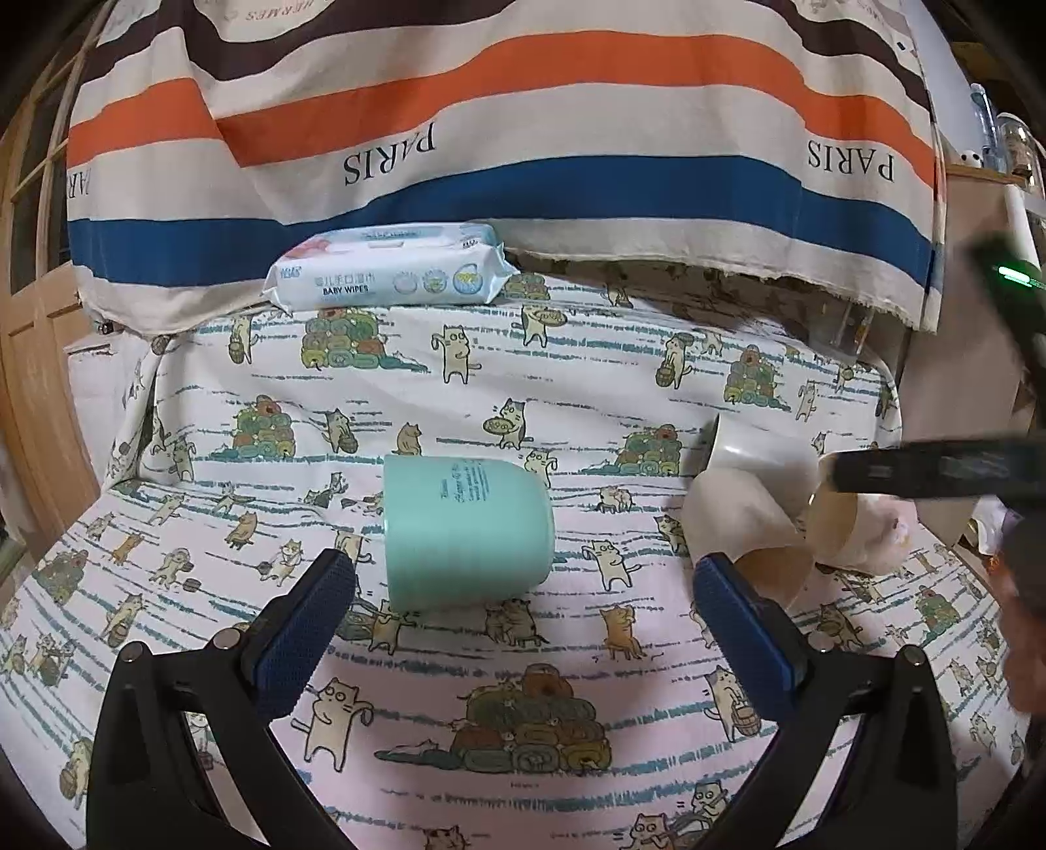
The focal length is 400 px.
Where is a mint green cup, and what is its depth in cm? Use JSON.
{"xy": [465, 527], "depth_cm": 19.0}
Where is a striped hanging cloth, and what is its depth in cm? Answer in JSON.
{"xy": [497, 124], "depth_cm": 29.3}
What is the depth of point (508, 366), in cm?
33.4
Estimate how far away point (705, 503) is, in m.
0.262
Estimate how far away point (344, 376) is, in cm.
31.9
